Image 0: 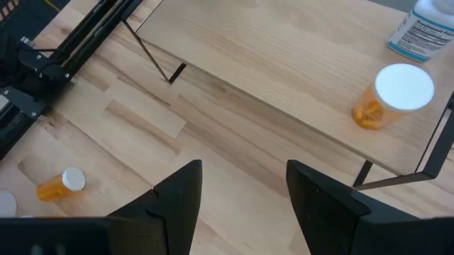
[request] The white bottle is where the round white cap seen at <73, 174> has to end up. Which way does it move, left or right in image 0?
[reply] right
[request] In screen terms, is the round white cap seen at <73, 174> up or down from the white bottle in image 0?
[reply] down
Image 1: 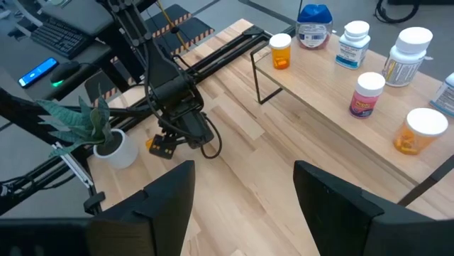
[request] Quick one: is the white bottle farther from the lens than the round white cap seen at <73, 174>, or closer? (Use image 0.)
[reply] closer
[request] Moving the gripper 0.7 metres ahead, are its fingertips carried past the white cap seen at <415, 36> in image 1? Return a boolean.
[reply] True
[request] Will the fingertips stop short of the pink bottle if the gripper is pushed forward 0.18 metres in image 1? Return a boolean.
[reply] True
